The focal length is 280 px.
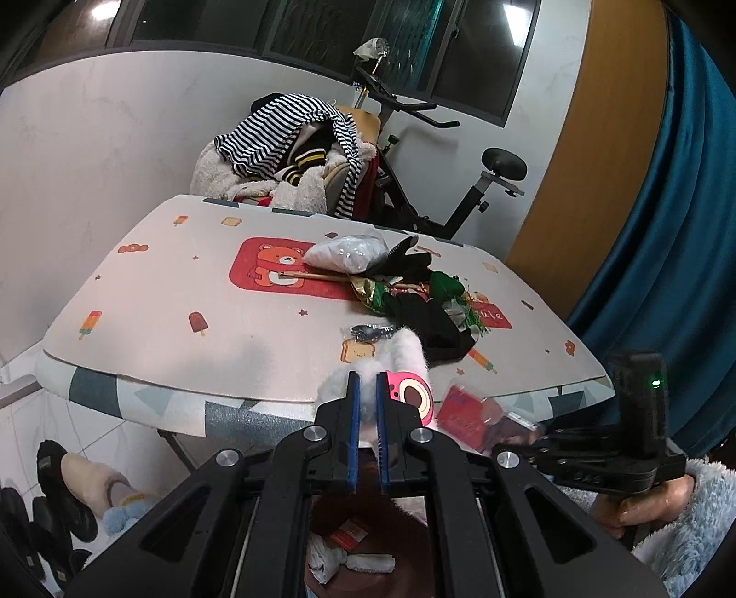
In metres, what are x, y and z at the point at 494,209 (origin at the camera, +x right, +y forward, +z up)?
(0.655, 1.278, 0.491)

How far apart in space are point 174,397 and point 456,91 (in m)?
1.776

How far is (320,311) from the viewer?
384 mm

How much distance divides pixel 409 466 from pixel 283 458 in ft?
0.117

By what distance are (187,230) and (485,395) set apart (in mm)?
581

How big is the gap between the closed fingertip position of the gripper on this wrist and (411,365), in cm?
3.3

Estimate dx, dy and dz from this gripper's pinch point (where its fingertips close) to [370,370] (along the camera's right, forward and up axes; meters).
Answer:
(0.002, 0.001, 0.004)

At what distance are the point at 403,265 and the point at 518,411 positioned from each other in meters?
0.303

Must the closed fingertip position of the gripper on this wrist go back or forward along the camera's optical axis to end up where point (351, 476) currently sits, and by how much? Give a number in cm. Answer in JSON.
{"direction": "back", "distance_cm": 6.3}

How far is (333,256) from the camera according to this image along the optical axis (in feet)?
1.382

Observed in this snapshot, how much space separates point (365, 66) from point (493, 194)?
114.7cm

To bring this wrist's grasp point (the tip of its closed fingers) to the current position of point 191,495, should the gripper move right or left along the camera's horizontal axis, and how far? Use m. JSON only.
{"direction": "left", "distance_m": 0.045}

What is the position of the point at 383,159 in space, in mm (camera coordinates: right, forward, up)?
(84, 1212, 693)

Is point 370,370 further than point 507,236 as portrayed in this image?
No

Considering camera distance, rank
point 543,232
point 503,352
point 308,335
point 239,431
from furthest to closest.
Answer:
point 543,232, point 503,352, point 308,335, point 239,431

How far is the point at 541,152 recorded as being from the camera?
1.027 m

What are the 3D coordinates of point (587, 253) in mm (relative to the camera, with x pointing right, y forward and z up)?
(673, 658, 159)

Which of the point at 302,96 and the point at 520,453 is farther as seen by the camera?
the point at 302,96

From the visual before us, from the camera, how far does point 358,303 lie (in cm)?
42.0

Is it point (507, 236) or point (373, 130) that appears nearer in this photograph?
point (373, 130)

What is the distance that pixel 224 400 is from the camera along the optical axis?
0.784ft

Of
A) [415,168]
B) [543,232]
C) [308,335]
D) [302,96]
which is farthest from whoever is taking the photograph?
[415,168]

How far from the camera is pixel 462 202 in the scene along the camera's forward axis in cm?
111.4

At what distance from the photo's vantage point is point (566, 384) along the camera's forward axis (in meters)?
0.390

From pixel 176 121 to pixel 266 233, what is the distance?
0.763 meters

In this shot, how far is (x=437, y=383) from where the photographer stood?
33.2cm

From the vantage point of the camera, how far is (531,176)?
3.629 ft
